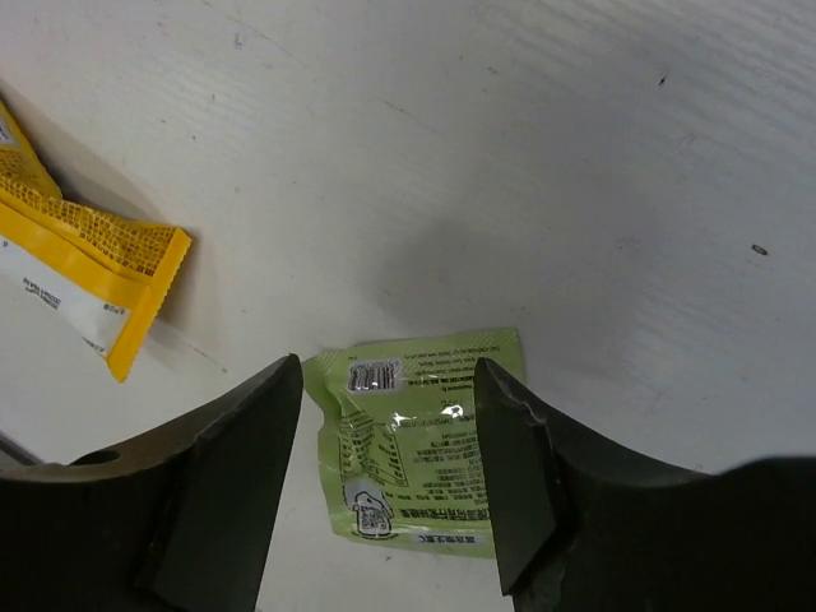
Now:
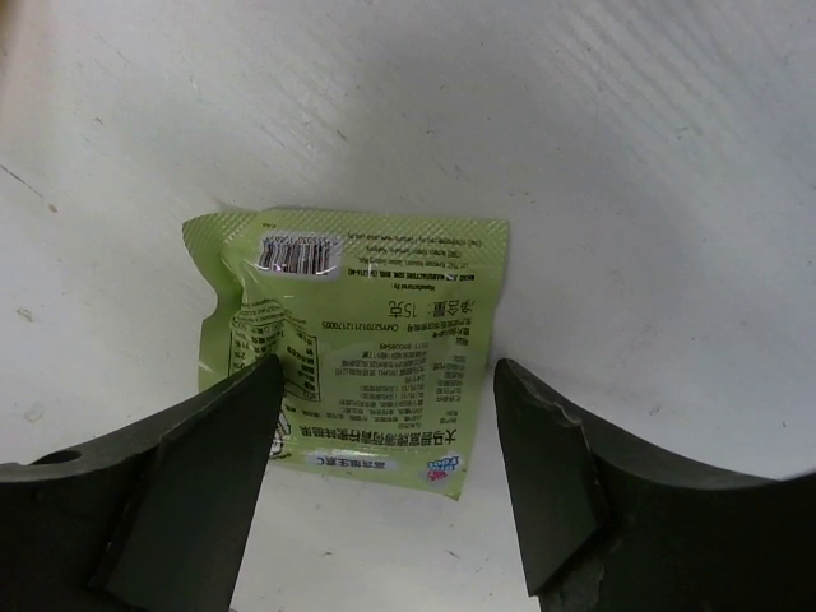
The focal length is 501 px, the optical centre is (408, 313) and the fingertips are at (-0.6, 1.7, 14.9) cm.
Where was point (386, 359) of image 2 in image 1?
[449, 446]
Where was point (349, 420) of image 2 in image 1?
[434, 500]
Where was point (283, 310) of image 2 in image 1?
[370, 417]
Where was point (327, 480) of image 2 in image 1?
[439, 560]
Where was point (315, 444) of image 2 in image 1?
[414, 524]
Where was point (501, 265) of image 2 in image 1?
[520, 362]
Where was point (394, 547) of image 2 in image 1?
out of view
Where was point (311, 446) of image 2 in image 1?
[412, 526]
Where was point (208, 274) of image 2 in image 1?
[316, 398]
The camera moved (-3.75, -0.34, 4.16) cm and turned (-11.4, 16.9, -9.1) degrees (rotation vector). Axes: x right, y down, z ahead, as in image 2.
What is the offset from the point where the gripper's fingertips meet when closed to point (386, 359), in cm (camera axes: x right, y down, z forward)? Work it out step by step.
Match in image 1: (449, 446)
Lens distortion: small
Without the rotation = (449, 446) rotated by (11.4, -16.9, 9.1) degrees = (287, 338)
Shift in x = 287 − 386 = -99 px
Pixels from centre = 287 − 408 = -121 px
Depth = (focal length × move right − pixels from centre × move ahead) / shift = (501 × (-3.75) − (-121) × 4.16) / (-99) = (-1878.75 − (-503.36)) / (-99) = -1375.39 / (-99) = 13.9 cm
Right of the camera = (x − centre x) × depth / focal length = (386 − 408) × 13.9 / 501 = -0.6 cm
Down from the camera = (y − centre y) × depth / focal length = (359 − 313) × 13.9 / 501 = 1.3 cm
From the fingertips = (right, down, depth) − fingertips = (-0.6, 1.3, 13.9) − (-0.6, 1.7, 14.9) = (0.0, -0.4, -1.0) cm
Between the fingers? maybe
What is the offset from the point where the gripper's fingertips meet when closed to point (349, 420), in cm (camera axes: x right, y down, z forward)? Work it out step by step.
Match in image 1: (434, 500)
Lens distortion: small
Without the rotation = (434, 500) rotated by (11.4, -16.9, 9.1) degrees = (264, 387)
Shift in x = 264 − 349 = -85 px
Pixels from centre = 264 − 408 = -144 px
Depth = (focal length × move right − pixels from centre × move ahead) / shift = (501 × (-3.75) − (-144) × 4.16) / (-85) = (-1878.75 − (-599.04)) / (-85) = -1279.71 / (-85) = 15.1 cm
Right of the camera = (x − centre x) × depth / focal length = (349 − 408) × 15.1 / 501 = -1.8 cm
Down from the camera = (y − centre y) × depth / focal length = (420 − 313) × 15.1 / 501 = 3.2 cm
From the fingertips = (right, down, depth) − fingertips = (-1.8, 3.2, 15.1) − (-0.6, 1.7, 14.9) = (-1.2, 1.5, 0.2) cm
Between the fingers? maybe
